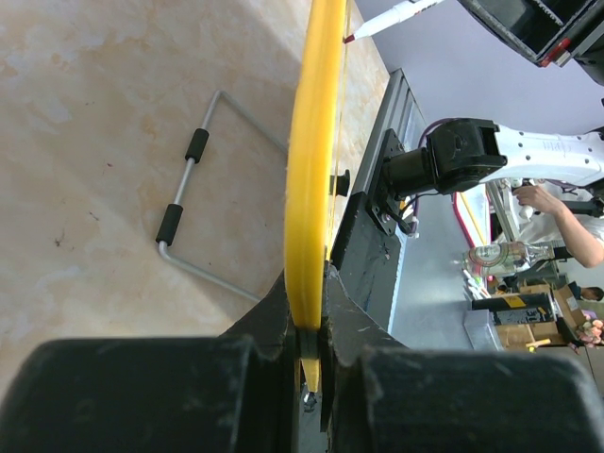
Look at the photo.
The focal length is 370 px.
What's the z-distance of the spot at pixel <114, 273> from the camera (centimeters)? Tell me briefly.
=> 20.5cm.
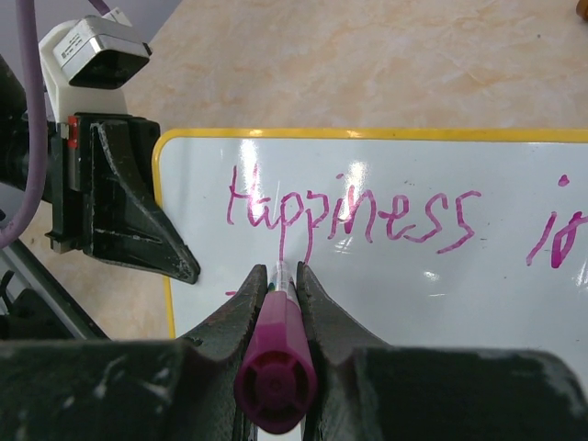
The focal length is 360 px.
What's the z-distance of the spot at pixel <248, 72> from the camera (centimeters)? Tell me briefly.
=> 51.7cm.
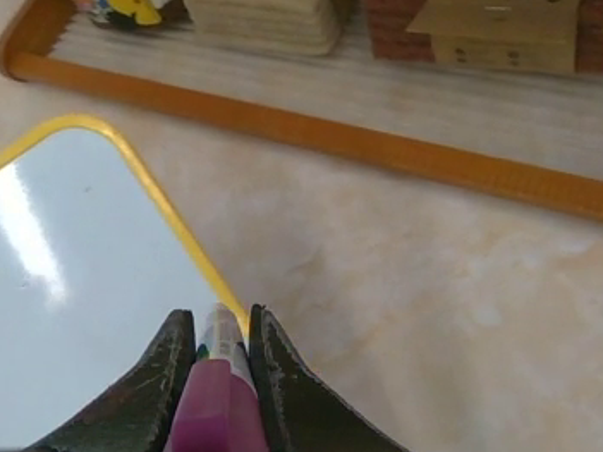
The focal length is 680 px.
What's the z-distance of the spot at pixel <78, 356> from the camera (centimeters)? Tell me briefly.
=> 26.0cm.
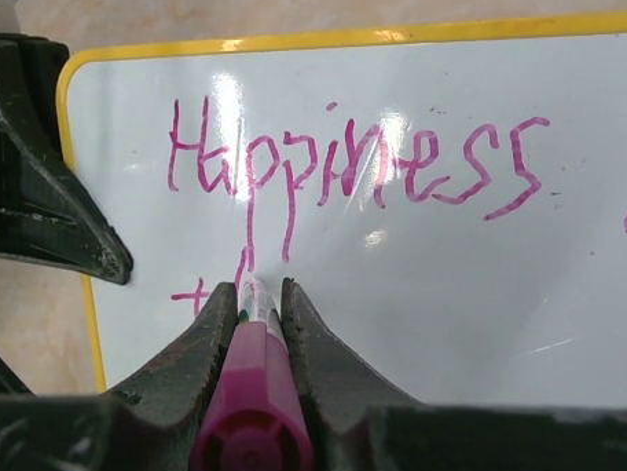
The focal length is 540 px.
What's the z-distance of the spot at pixel <582, 263> from the camera (centimeters)? Tell me briefly.
=> 16.9cm.
